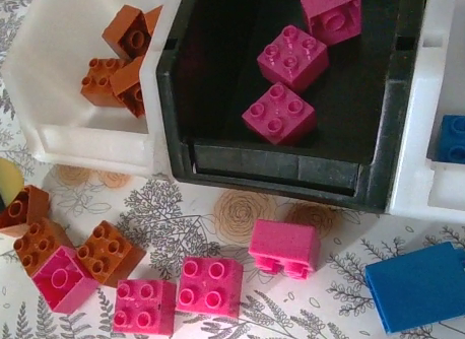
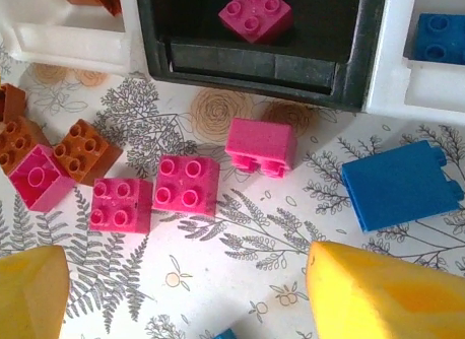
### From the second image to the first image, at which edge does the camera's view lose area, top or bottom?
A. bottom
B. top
A

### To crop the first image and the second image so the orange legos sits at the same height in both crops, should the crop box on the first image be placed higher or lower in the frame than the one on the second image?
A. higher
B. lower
B

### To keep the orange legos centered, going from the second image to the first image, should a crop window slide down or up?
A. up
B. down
B

